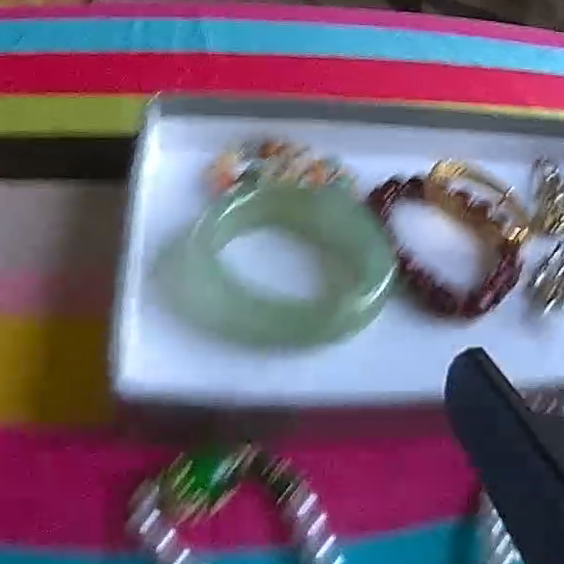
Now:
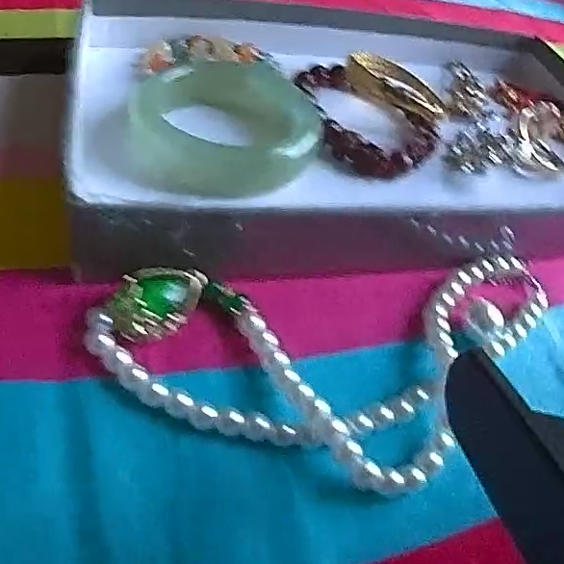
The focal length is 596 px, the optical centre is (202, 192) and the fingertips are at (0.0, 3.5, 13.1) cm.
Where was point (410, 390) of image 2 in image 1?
out of view
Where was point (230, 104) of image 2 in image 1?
[299, 232]
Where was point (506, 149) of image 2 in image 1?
out of view
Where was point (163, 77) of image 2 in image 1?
[228, 202]
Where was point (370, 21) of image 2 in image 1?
[452, 116]
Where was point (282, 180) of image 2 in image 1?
[350, 330]
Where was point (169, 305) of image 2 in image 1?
[217, 483]
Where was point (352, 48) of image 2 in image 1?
[433, 154]
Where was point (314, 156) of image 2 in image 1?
[386, 297]
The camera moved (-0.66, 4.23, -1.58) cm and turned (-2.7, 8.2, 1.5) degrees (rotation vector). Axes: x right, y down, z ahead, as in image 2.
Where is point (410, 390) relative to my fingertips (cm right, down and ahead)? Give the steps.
In image 1: out of view, so can't triangulate
Depth ≈ 15.9 cm
Right of the camera ≈ 6.0 cm
Down from the camera ≈ 5.8 cm
Offset = (right, down, depth) − fingertips = (6.0, 5.8, 15.9) − (0.0, 3.5, 13.1) = (6.0, 2.3, 2.8) cm
Between the fingers? no
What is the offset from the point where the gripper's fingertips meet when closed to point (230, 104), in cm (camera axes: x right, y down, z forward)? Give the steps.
In image 1: (299, 232)
Lens distortion: small
Corrected for the turn = (299, 232) rotated by (2.7, -8.2, -1.5) degrees = (213, 202)
Disparity in y = 202 − 104 = 98 px
Pixels from centre = 202 − 192 = 10 px
Depth = (focal length × move down − pixels from centre × move ahead) ÷ disparity = (596 × 4.23 − 10 × (-1.58)) ÷ 98 = (2521.08 − (-15.8)) ÷ 98 = 2536.88 ÷ 98 = 25.9 cm
Right of the camera = (x − centre x) × depth ÷ focal length = (230 − 202) × 25.9 ÷ 596 = 1.2 cm
Down from the camera = (y − centre y) × depth ÷ focal length = (104 − 192) × 25.9 ÷ 596 = -3.8 cm
Offset = (right, down, depth) − fingertips = (1.2, -3.8, 25.9) − (0.0, 3.5, 13.1) = (1.2, -7.3, 12.8) cm
Between the fingers? no
